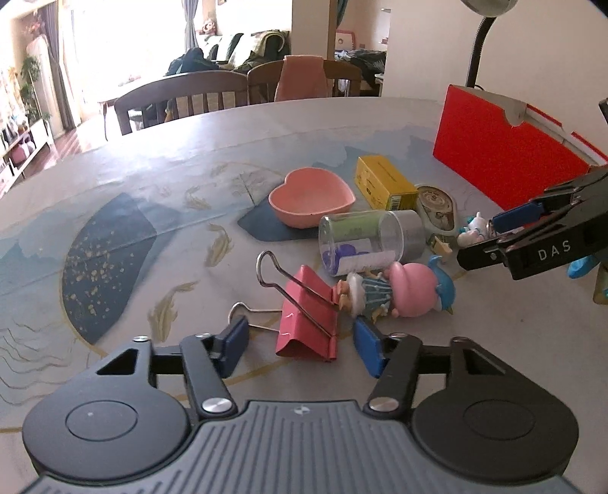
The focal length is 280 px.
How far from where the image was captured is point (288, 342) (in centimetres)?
13.4

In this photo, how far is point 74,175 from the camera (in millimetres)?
315

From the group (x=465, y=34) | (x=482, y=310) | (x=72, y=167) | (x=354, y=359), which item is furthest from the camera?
(x=465, y=34)

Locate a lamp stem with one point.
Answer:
(477, 49)

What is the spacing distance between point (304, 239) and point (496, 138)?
0.807 ft

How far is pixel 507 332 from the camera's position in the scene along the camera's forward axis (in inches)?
6.26

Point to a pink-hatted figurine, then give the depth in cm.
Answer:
(399, 291), 15.7 cm

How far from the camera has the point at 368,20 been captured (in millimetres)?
3404

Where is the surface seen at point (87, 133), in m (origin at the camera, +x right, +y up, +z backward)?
(-2.840, 1.590, -2.747)

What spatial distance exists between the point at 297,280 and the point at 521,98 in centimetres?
87.8

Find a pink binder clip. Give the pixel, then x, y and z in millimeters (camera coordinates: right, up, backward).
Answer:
(308, 329), at (4, -39, -142)

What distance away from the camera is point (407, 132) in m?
0.409

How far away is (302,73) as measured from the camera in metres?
0.854

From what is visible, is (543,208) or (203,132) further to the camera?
(203,132)

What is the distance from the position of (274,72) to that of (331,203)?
0.841m

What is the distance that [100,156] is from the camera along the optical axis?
1.159 feet

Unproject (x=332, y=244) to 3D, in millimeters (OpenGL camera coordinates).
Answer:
(20, 6, -180)

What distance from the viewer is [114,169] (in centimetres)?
31.6

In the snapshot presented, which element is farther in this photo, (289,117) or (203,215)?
(289,117)

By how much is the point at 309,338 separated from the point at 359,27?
532.4 cm
